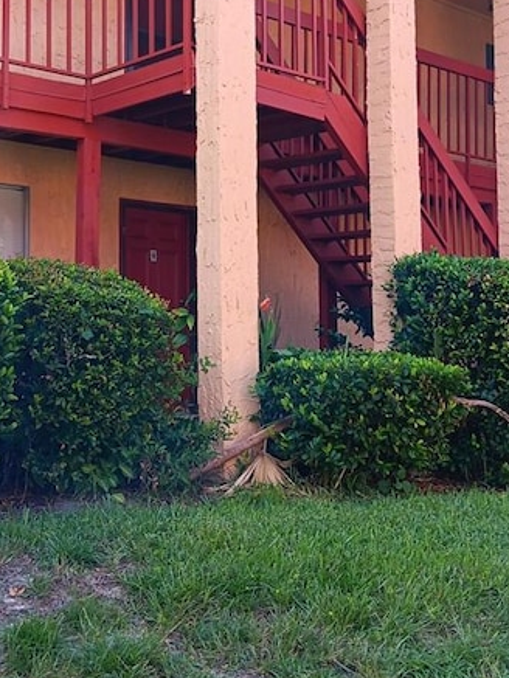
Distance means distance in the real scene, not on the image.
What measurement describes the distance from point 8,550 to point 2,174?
16.1 feet

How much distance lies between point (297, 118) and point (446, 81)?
473cm

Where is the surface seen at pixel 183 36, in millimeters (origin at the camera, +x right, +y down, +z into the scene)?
(-501, -2168, 6755)

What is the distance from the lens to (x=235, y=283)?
21.9 ft

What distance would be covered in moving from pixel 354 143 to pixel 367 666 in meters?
5.40

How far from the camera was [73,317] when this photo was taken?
17.3ft

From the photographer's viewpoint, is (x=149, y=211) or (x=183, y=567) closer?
(x=183, y=567)

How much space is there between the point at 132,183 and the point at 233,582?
20.4 ft

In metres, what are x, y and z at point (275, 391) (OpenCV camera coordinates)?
(0.13, 0.34, 6.50)

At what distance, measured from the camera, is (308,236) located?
355 inches

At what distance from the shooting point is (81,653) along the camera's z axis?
3376 millimetres

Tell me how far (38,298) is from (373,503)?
2260 millimetres

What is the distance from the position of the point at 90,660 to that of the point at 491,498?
11.1ft

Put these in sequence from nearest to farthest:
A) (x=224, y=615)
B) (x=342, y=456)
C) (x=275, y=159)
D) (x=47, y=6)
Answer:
(x=224, y=615)
(x=342, y=456)
(x=47, y=6)
(x=275, y=159)

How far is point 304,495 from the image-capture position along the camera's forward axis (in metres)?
6.02

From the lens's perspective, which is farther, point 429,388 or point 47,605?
point 429,388

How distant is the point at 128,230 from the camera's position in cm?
954

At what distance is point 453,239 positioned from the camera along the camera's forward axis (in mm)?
8872

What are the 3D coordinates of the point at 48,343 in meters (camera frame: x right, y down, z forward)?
(-1.12, 0.03, 5.21)

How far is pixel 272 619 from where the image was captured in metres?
3.73

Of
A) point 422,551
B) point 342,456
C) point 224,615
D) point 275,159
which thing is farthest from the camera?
point 275,159

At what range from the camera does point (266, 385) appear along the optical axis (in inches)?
259
